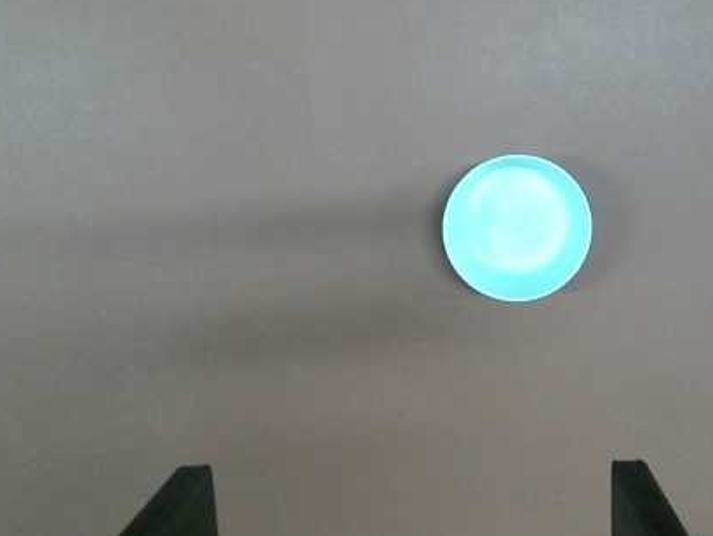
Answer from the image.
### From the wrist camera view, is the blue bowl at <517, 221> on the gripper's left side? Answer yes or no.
no

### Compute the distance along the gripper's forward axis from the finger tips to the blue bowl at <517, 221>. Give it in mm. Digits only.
425

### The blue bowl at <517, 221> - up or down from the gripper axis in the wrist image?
up

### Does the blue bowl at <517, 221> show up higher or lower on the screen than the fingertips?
higher

